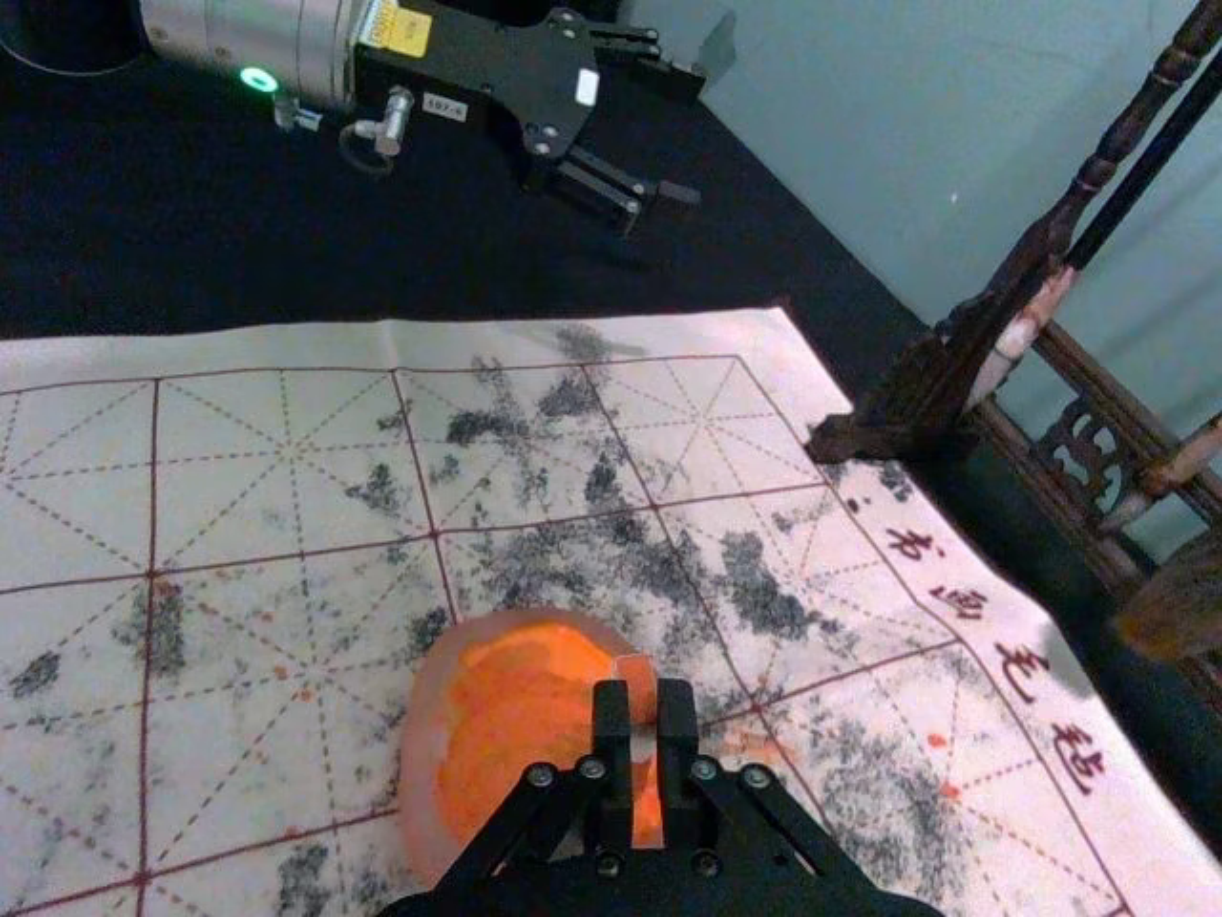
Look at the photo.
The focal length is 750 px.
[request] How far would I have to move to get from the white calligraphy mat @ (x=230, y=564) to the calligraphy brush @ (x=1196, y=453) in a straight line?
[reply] Around 33.8 cm
